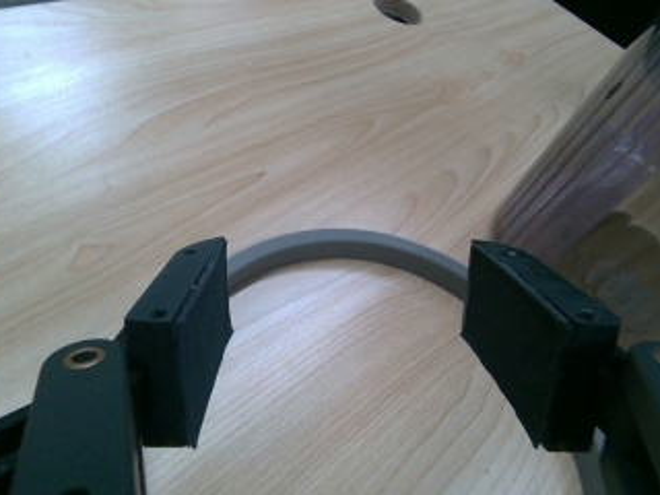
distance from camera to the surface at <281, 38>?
0.339 m
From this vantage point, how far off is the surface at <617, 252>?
0.203 m
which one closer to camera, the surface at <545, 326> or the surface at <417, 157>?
the surface at <545, 326>
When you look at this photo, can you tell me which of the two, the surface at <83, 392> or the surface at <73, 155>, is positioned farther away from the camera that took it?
the surface at <73, 155>
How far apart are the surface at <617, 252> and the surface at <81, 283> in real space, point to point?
0.235 m
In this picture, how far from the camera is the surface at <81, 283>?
0.188 m
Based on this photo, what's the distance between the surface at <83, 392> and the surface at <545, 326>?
0.072 m
